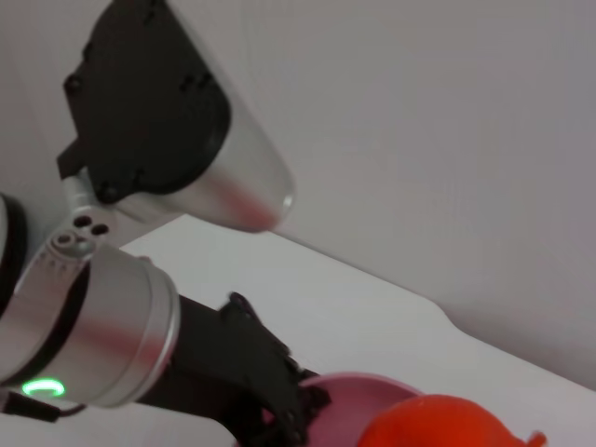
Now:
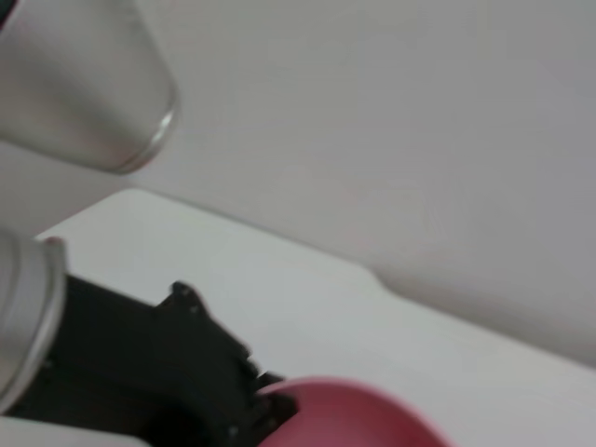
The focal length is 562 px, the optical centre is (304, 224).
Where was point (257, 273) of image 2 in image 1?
[322, 305]
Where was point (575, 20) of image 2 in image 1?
out of view
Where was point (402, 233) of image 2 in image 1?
[469, 278]
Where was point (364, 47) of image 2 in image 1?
[448, 102]
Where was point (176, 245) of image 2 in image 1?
[245, 271]
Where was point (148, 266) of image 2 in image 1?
[219, 290]
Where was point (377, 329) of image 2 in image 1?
[441, 371]
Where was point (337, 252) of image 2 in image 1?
[400, 290]
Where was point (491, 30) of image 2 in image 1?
[577, 98]
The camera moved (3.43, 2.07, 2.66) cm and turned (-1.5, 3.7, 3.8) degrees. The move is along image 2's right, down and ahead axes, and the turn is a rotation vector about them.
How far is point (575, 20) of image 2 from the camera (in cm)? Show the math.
In image 1: out of view, so can't triangulate
Depth ≈ 36.5 cm
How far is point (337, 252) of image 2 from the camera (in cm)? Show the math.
In image 1: (400, 290)
Lens distortion: small
With the camera's turn undone = (400, 290) rotated by (1.5, -3.7, -3.8) degrees = (366, 269)
Parallax in x = 366 − 337 = 29 px
Pixels from centre = 366 − 304 = 62 px
Depth = (focal length × move right − pixels from centre × move ahead) / parallax = (562 × 3.43 − 62 × 2.66) / 29 = (1927.66 − 164.92) / 29 = 1762.74 / 29 = 60.8 cm
